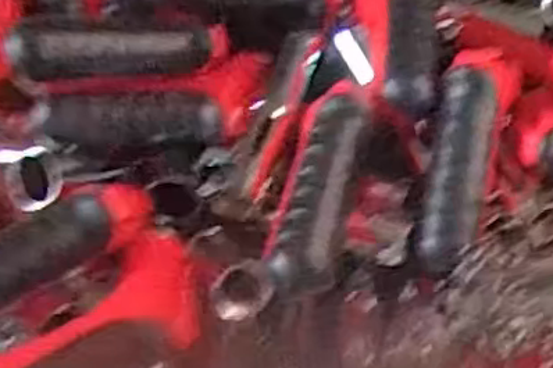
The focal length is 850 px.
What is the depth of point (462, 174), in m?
0.436
